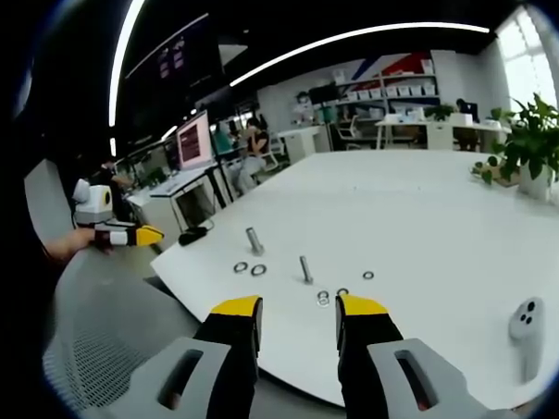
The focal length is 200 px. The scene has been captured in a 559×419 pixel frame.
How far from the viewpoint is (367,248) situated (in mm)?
364

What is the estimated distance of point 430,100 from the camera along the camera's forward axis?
321.0 cm

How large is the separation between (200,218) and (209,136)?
79.50 inches

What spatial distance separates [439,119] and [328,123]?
2371 millimetres

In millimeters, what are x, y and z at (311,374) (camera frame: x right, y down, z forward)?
(36, 209, 180)

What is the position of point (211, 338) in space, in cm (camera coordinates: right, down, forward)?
(-2.9, 5.3, 6.5)

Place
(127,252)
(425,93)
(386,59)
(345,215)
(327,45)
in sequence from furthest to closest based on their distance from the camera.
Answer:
(327,45) > (386,59) > (425,93) > (127,252) > (345,215)

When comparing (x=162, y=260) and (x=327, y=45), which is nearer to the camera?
(x=162, y=260)

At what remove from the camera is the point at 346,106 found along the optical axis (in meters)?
4.826

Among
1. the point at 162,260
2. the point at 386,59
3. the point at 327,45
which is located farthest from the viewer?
the point at 327,45

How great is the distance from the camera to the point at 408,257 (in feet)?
0.987

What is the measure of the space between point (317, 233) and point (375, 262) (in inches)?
6.62

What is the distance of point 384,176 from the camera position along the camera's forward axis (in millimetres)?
666

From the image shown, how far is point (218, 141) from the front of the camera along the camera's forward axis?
2064 millimetres

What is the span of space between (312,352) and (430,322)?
0.174 metres

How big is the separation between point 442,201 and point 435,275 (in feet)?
0.958

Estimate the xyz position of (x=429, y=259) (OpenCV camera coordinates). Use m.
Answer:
(0.276, 0.094, 0.275)

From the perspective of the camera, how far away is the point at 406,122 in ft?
7.620

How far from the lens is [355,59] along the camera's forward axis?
405.5 cm

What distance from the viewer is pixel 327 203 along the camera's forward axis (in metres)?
0.595

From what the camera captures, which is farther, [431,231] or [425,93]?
[425,93]

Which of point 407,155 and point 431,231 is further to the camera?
point 407,155

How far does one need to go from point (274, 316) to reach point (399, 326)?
0.637ft
